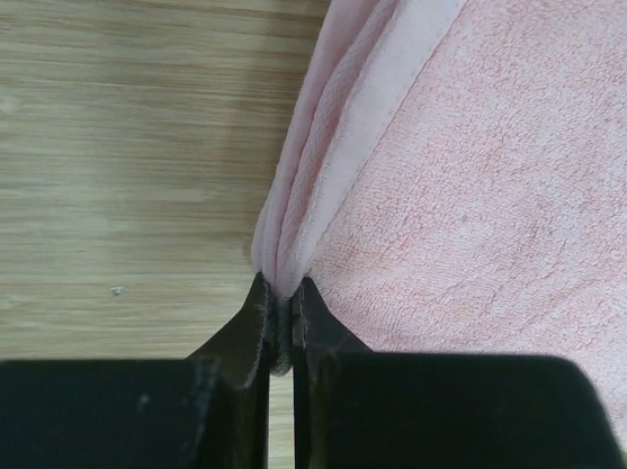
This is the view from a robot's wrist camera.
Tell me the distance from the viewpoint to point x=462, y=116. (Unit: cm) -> 14.8 cm
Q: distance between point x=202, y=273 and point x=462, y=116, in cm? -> 10.8 cm
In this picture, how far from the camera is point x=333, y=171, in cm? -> 13.6 cm
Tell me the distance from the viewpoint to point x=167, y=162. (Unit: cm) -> 14.5 cm
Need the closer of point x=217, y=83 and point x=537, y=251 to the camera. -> Point x=217, y=83
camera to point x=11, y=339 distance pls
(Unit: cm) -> 16.4 cm
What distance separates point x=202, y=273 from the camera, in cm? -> 16.6 cm
